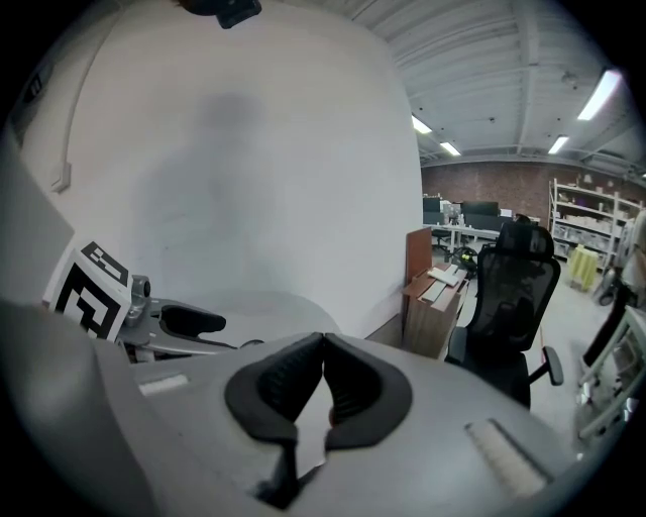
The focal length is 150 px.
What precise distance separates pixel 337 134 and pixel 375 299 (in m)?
1.005

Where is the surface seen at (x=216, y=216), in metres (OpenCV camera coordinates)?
(-0.364, -0.140, 0.438)

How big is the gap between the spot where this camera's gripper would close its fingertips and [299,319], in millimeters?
212

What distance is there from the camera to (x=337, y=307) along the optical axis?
0.819 metres

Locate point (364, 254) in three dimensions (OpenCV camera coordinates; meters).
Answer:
(0.230, -0.018, 0.851)

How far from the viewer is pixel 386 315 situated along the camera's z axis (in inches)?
44.67

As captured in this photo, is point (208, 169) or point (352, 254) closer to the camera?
point (208, 169)

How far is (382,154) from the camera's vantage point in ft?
2.547

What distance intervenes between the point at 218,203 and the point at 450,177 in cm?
609.7

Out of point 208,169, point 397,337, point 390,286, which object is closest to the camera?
point 208,169

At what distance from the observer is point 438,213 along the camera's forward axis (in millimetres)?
2716

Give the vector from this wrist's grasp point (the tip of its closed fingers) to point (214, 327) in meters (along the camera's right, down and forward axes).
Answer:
(-0.154, 0.049, 0.076)

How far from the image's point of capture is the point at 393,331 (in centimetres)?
120.3

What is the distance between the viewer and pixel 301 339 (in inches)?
3.80

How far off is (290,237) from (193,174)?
41.8 centimetres

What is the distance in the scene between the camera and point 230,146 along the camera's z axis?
0.404 metres

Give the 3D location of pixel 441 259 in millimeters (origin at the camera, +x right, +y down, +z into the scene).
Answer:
(2880, 24, 3203)

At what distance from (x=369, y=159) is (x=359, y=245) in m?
0.491

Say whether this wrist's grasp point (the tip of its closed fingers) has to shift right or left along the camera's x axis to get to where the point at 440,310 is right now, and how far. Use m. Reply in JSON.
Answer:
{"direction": "right", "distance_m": 0.631}

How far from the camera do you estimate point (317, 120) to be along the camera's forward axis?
1.760 feet

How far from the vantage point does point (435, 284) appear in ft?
2.896

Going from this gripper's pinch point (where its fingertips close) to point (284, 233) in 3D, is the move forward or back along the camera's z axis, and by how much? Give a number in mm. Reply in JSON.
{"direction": "forward", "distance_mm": 474}

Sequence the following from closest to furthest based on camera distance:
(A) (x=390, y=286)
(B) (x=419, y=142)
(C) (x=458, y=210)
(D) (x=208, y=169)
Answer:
(D) (x=208, y=169) < (A) (x=390, y=286) < (C) (x=458, y=210) < (B) (x=419, y=142)

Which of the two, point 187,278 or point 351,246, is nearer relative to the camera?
point 187,278

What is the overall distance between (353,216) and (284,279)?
0.457 meters

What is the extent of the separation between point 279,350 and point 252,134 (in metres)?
0.654

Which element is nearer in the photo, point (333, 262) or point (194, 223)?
point (194, 223)
